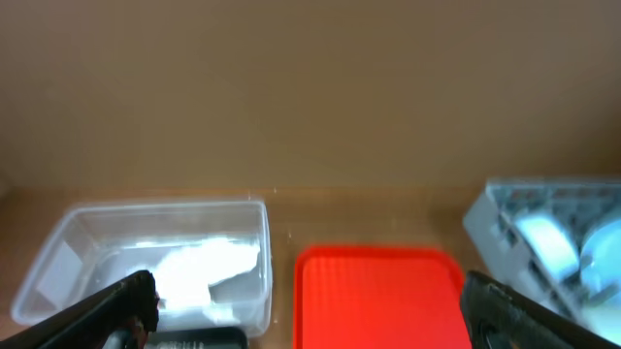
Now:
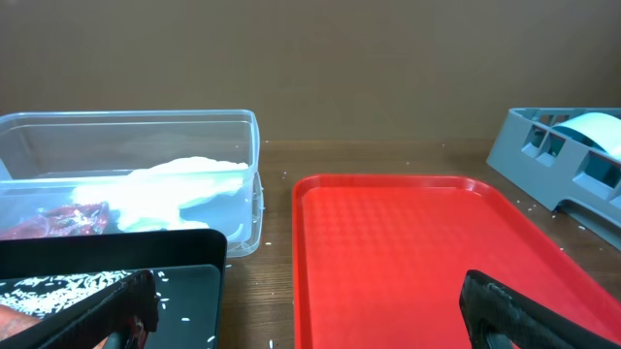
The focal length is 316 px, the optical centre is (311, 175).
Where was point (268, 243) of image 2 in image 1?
[275, 321]
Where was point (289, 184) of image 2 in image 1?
[293, 253]
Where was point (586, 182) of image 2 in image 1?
[526, 279]
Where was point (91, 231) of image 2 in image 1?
hidden
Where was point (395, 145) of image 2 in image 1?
[386, 197]
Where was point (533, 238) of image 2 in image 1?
hidden
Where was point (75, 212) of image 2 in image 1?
hidden
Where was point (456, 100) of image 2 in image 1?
[445, 160]
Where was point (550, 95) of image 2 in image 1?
[533, 156]
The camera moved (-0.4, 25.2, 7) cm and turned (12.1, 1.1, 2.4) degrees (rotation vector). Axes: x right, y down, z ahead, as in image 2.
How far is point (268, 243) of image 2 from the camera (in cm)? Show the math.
Match in image 1: (275, 321)
Lens distortion: small
With the camera's turn undone = (275, 321) rotated by (-12.1, -1.1, -2.4) degrees = (272, 415)
Shift in y = 415 − 243 = 172 px
Pixels from centre = 415 − 175 = 240 px
Depth = (focal length × move down − pixels from centre × move ahead) ÷ shift = (316 × 25.2 − 240 × 7) ÷ 172 = (7963.2 − 1680) ÷ 172 = 6283.2 ÷ 172 = 36.5 cm
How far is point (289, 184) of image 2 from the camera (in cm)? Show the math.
Match in image 1: (293, 253)
Lens distortion: small
With the camera's turn undone = (293, 253) rotated by (-12.1, -1.1, -2.4) degrees = (290, 330)
Shift in y = 330 − 184 = 146 px
Pixels from centre = 330 − 175 = 155 px
Depth = (focal length × move down − pixels from centre × move ahead) ÷ shift = (316 × 25.2 − 155 × 7) ÷ 146 = (7963.2 − 1085) ÷ 146 = 6878.2 ÷ 146 = 47.1 cm
